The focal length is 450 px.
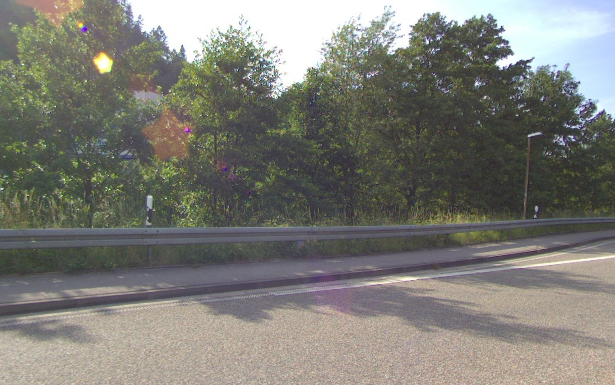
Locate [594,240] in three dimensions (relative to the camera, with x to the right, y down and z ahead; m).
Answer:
(12.53, 2.04, 20.98)

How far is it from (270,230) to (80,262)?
13.1 ft

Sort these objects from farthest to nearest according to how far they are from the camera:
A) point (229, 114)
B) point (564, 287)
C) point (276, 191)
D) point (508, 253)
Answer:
point (276, 191) > point (508, 253) > point (229, 114) > point (564, 287)

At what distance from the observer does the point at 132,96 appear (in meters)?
13.5

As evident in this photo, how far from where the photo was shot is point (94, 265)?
758 centimetres

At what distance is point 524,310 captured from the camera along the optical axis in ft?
22.3

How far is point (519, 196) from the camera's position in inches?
974

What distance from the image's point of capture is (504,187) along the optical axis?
2564 centimetres

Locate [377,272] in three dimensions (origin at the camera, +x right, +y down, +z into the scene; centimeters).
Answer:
(149, 165, 979)

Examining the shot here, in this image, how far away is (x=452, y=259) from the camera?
473 inches

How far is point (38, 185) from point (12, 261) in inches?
125

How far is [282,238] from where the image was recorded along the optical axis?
10332 mm

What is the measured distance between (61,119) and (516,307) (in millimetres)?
9668

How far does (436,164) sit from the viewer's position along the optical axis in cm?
2474

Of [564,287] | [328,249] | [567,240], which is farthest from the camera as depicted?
[567,240]

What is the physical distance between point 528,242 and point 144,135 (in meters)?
13.9

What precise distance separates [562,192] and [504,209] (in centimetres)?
1647

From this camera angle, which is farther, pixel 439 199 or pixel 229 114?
pixel 439 199

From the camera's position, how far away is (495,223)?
60.6 feet

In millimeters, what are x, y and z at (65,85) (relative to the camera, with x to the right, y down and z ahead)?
(-5487, -2324, 9801)

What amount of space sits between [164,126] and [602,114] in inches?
1610

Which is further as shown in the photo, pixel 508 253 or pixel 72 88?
pixel 508 253

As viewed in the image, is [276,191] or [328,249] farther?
[276,191]
